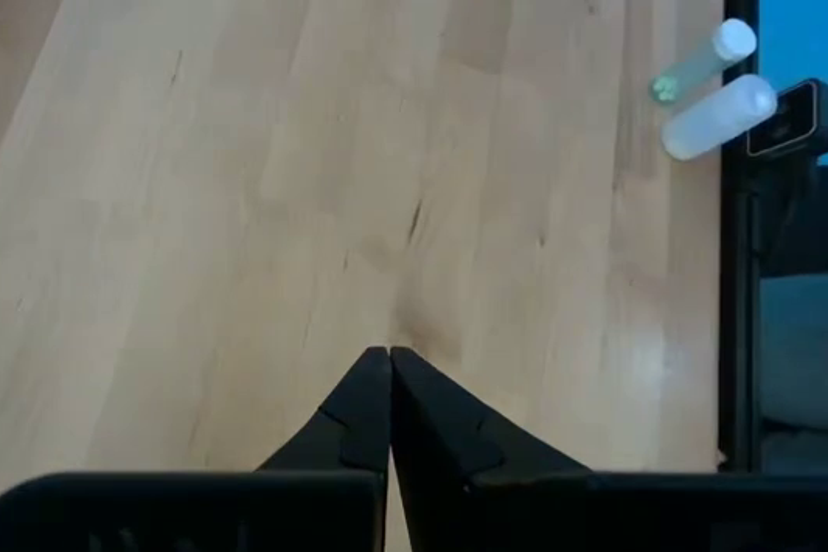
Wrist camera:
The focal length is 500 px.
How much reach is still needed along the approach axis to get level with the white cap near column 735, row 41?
Approx. 10.3 inches.
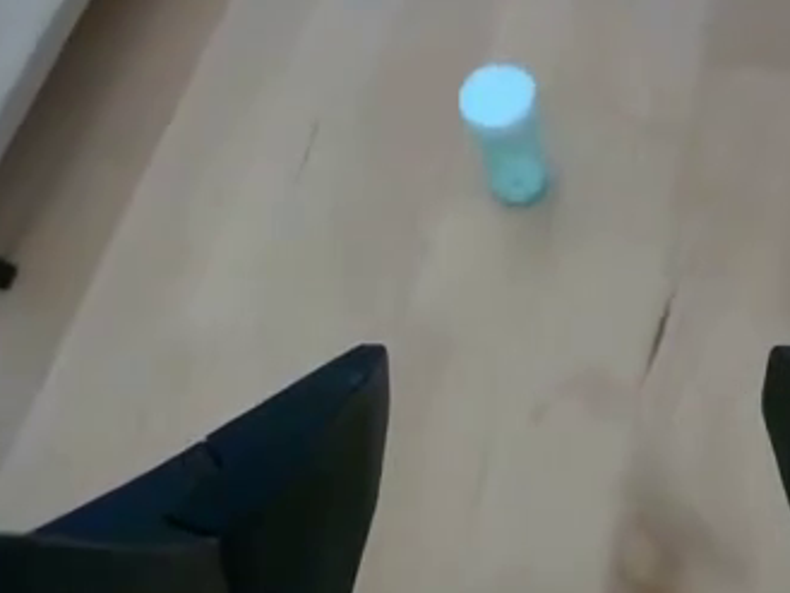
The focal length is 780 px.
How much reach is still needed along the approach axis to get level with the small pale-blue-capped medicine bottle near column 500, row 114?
Approx. 6.6 inches.
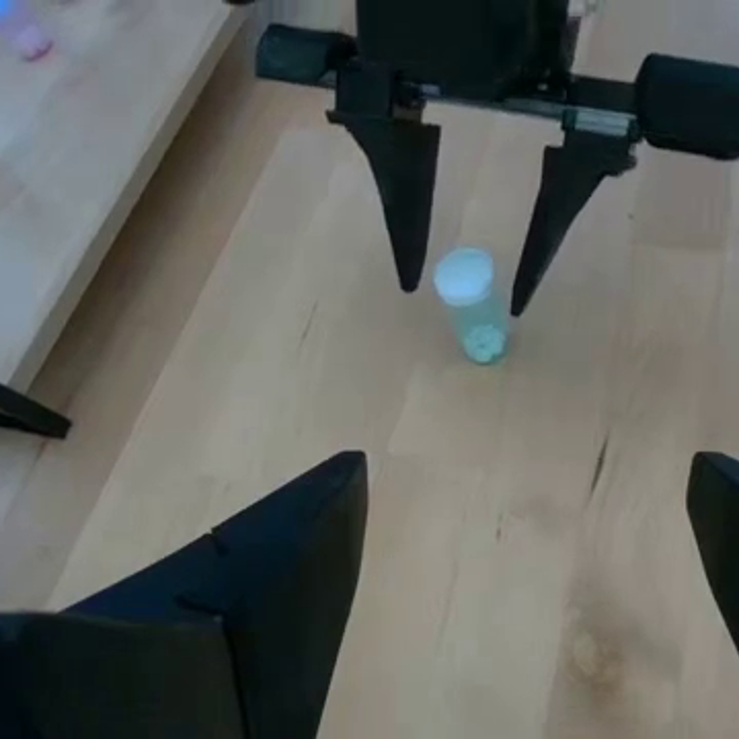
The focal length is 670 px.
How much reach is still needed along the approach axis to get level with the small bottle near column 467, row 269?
Approx. 7.3 inches.
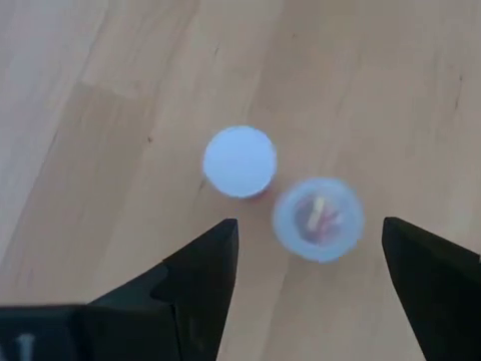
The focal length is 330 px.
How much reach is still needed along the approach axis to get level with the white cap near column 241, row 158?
Approx. 0.7 inches.
